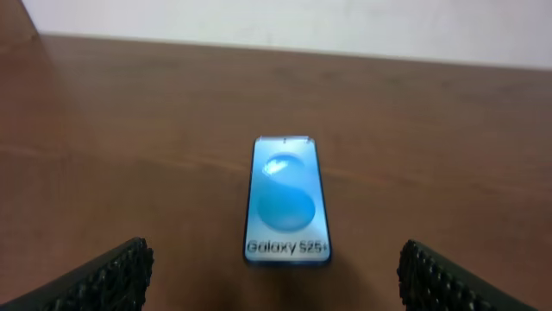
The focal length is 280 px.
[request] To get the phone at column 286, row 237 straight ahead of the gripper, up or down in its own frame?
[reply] down
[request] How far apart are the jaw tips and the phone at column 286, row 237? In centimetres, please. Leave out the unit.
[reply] 15.1
